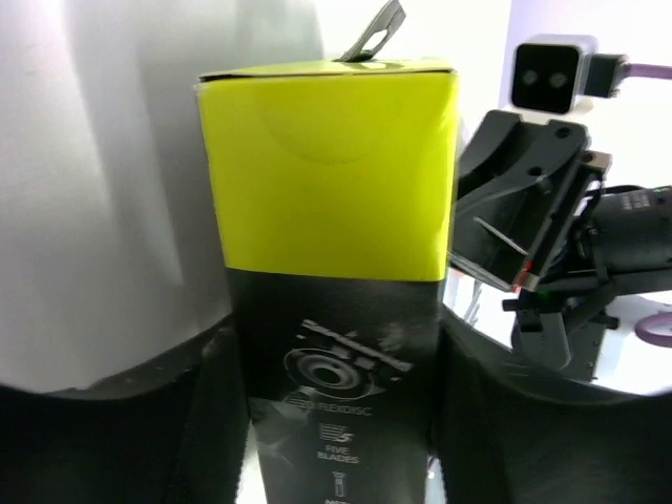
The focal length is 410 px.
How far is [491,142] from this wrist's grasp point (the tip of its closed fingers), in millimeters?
156

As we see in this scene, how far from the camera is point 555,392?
0.07 m

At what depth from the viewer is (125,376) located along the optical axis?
0.261 feet

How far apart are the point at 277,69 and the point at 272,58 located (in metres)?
0.07

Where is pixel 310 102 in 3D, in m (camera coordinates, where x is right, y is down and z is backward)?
(-0.006, -0.029, -0.078)

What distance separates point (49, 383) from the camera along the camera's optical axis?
9.9cm

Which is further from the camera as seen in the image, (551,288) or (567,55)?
(551,288)

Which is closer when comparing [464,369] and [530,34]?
[464,369]

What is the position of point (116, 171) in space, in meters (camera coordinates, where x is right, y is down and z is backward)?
(-0.058, -0.021, -0.104)

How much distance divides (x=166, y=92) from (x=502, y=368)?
0.11 metres

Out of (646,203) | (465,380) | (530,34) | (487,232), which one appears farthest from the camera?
(530,34)

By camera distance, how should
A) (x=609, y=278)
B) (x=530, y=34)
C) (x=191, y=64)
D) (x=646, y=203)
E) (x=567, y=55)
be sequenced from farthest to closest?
(x=530, y=34) → (x=609, y=278) → (x=646, y=203) → (x=567, y=55) → (x=191, y=64)

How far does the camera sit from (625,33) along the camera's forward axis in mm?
502

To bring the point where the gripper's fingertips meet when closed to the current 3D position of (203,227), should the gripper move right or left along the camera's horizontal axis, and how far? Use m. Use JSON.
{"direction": "left", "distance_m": 0.043}

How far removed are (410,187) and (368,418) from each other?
0.208 feet

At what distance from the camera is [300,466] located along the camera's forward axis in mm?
122

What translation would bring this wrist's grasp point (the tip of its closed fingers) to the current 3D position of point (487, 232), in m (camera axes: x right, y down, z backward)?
(0.077, -0.030, -0.064)

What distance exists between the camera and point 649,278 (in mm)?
280

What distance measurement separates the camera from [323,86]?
0.08 metres

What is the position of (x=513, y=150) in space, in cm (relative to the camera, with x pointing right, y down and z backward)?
(10.5, -6.3, -24.9)

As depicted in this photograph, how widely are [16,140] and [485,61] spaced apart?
0.48 m

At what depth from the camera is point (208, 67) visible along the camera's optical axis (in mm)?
123

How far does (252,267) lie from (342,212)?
0.03 m

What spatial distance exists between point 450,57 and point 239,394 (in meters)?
0.33

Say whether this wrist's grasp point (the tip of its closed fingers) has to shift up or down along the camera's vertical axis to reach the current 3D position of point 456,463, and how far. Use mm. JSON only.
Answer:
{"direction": "down", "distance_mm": 30}

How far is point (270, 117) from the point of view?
3.15 inches

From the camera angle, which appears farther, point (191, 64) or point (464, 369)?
point (191, 64)
